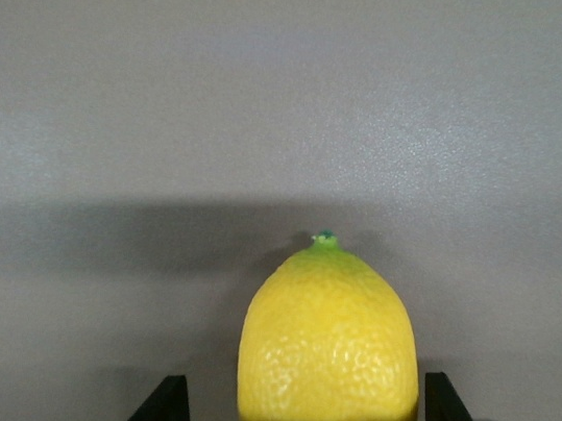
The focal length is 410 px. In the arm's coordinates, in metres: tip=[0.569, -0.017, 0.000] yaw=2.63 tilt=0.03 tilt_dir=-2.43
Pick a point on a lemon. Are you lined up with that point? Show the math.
Lemon: pixel (327, 351)
Where the gripper would land: (307, 379)
Gap right in the image ≈ 0.008 m
Gap up in the image ≈ 0.030 m
Image right, in the arm's axes = (cos(yaw), sin(yaw)) = (cos(2.63), sin(2.63)) = (-0.872, 0.490)
Image up, in the arm's axes = (-sin(yaw), cos(yaw)) = (-0.490, -0.872)
Move = gap right * image right + gap up * image up = 0.008 * (-0.872, 0.490) + 0.030 * (-0.490, -0.872) = (-0.022, -0.022) m
Target = tip + move = (0.569, -0.017) + (-0.022, -0.022) = (0.547, -0.039) m
Distance to move = sqrt((-0.022)^2 + (-0.022)^2) = 0.031 m
Lined up (within 0.02 m)? 0.031 >= 0.02, so no
